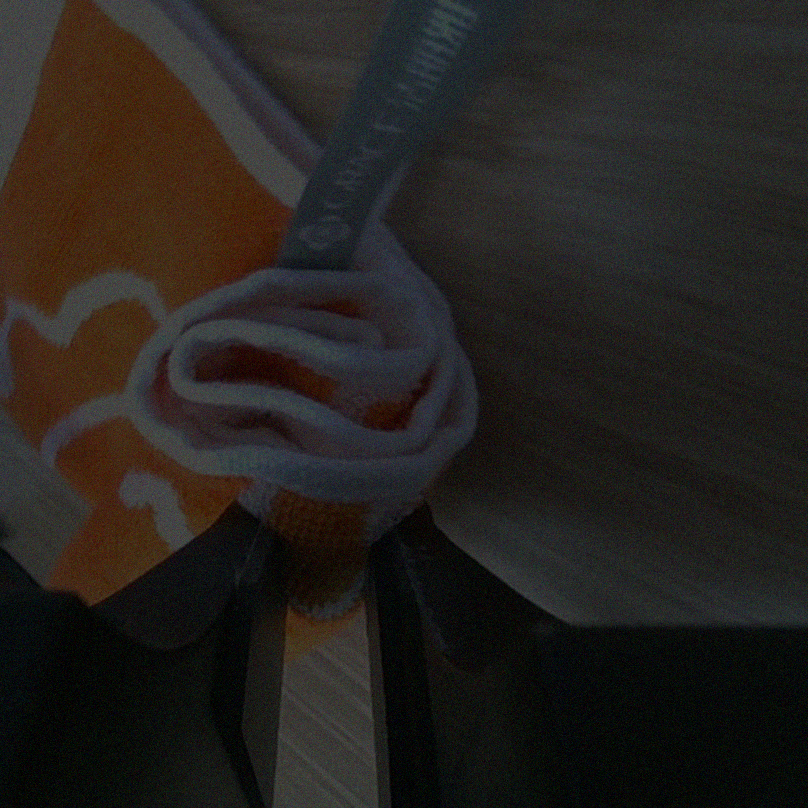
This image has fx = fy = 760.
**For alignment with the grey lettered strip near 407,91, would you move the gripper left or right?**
right

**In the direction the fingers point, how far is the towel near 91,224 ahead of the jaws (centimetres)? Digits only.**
4.7

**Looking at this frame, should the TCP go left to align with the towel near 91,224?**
Yep.

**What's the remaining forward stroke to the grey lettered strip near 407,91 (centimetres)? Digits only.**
1.4

